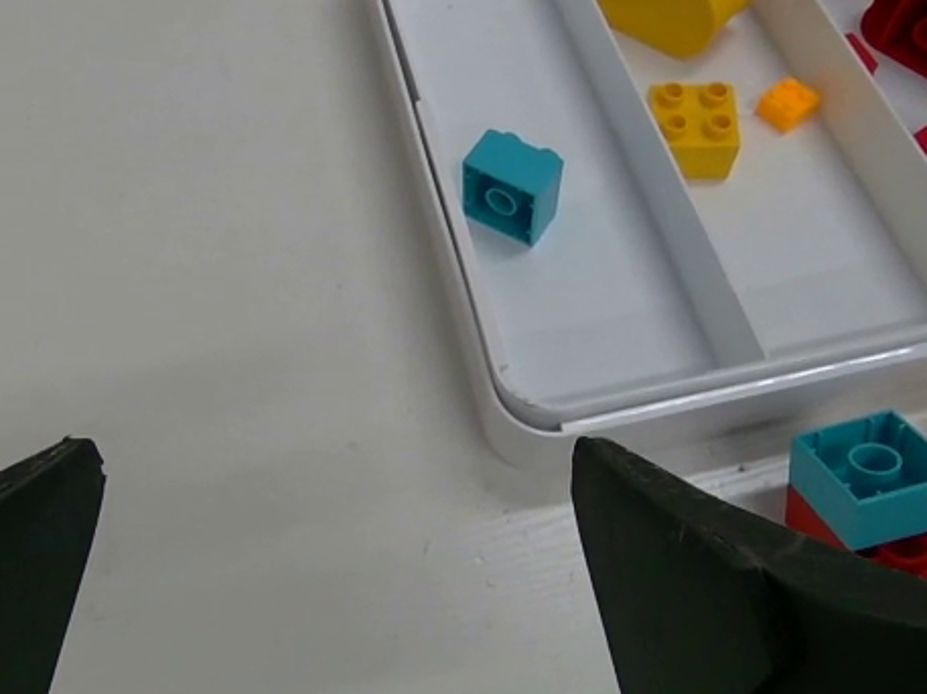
Prompt: To head to the white tray at x=741, y=301, should the big yellow lego at x=694, y=114 move down or up in the image?
Response: down

Prompt: where is the smaller yellow brick at x=790, y=102 relative to the white tray at x=741, y=301 in camera left/right, up/down, forward/back terms? (in m) A rough figure will do.
Response: right by 0.05 m; up by 0.08 m; forward by 0.06 m

Prompt: In terms of width, is the big yellow lego at x=694, y=114 smaller than 0.01 m? Return a boolean.
Response: false

